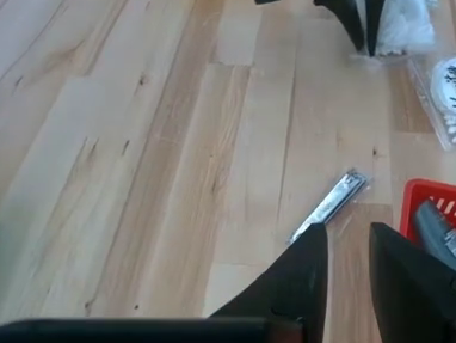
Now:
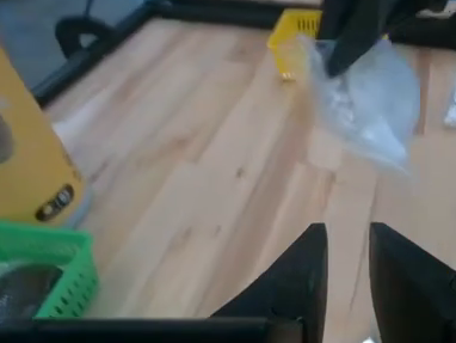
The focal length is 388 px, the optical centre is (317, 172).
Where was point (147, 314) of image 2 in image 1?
[60, 243]
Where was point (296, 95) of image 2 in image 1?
out of view
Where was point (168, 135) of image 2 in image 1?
[48, 48]
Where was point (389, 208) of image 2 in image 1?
[311, 94]
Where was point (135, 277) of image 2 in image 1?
[38, 208]
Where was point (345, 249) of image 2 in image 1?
[268, 144]
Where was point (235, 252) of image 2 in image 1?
[150, 165]
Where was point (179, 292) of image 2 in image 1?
[93, 214]
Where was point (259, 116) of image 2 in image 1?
[155, 15]
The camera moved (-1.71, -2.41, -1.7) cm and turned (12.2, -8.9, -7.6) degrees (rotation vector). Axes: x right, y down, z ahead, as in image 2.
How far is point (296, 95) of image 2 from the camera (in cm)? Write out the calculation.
In image 1: out of view, so can't triangulate
Depth ≈ 52.2 cm
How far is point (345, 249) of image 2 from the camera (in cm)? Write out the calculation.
In image 1: (268, 144)
Lens distortion: small
Corrected for the turn = (268, 144) rotated by (-12.2, 8.9, 7.6) degrees = (327, 225)
Shift in y = 225 − 249 = -24 px
Pixels from centre = 225 − 172 = 53 px
Depth = (focal length × move down − pixels from centre × move ahead) / shift = (388 × (-2.41) − 53 × (-1.7)) / (-24) = (-935.08 − (-90.1)) / (-24) = -844.98 / (-24) = 35.2 cm
